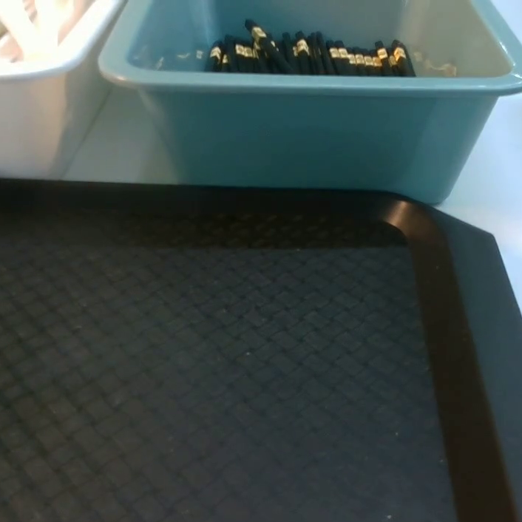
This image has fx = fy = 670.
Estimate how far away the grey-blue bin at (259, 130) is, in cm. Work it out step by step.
Actual size ≈ 18.8 cm
Opposite edges: (143, 101), (495, 101)
Apparent size = 495 - 143 = 352 px
Depth = focal length * actual size / apparent size = 670 * 18.8 / 352 = 35.8 cm
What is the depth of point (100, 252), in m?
0.357
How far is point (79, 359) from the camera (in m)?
0.298
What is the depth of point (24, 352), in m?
0.300
